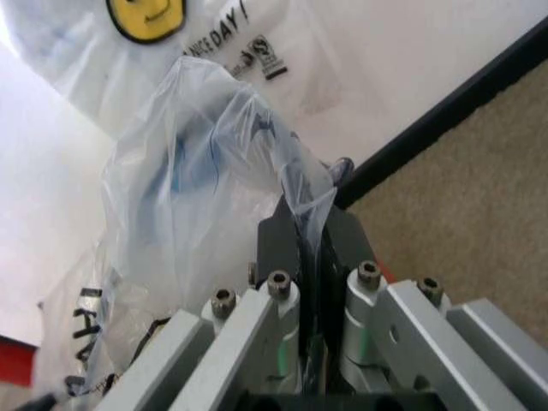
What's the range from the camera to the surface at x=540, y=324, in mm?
303
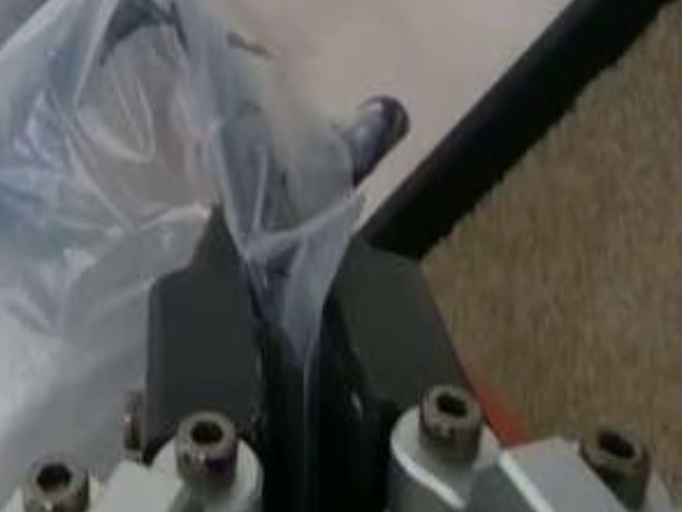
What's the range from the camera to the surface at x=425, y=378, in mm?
99
